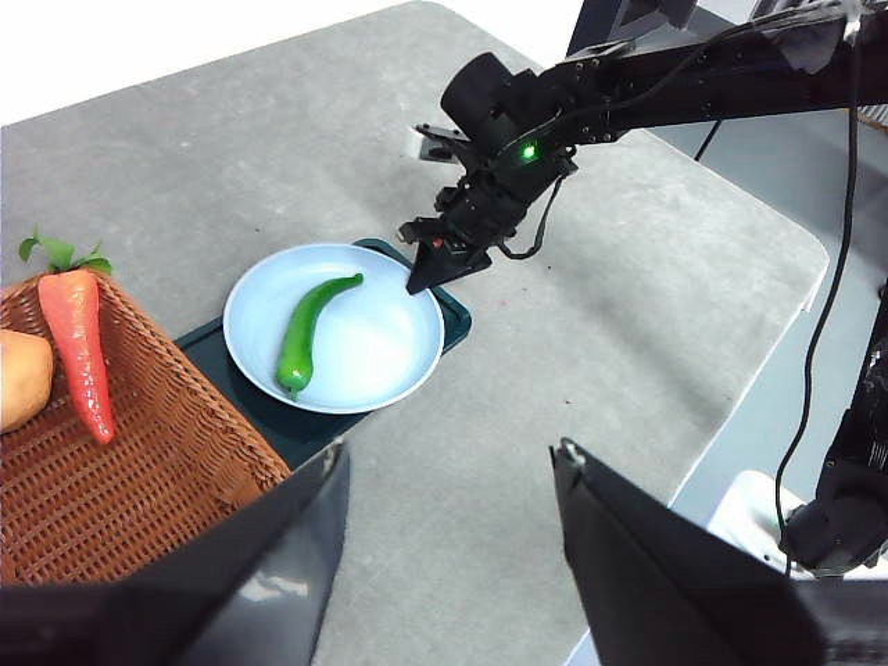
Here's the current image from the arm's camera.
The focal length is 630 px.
Query: To spot the pepper located at <294, 361> near the end of an edge-to-edge sweep of the photo, should the sweep begin at the right or left edge?
Result: Right
Query: If this photo were mirrored side-to-side, on which side of centre would the pepper located at <294, 361> be: left or right?
Result: Right
